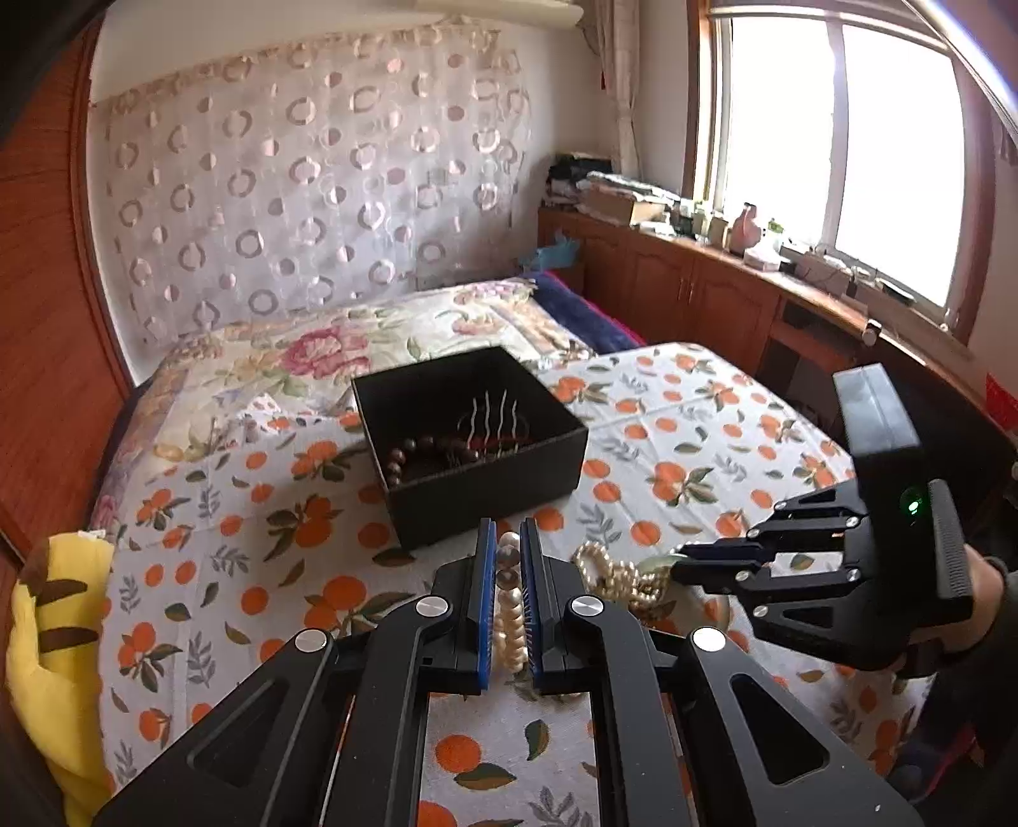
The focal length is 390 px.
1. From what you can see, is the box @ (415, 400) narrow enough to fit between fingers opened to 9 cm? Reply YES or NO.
NO.
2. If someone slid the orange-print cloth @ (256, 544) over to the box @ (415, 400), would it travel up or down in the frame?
up
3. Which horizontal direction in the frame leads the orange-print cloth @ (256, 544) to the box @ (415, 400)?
right
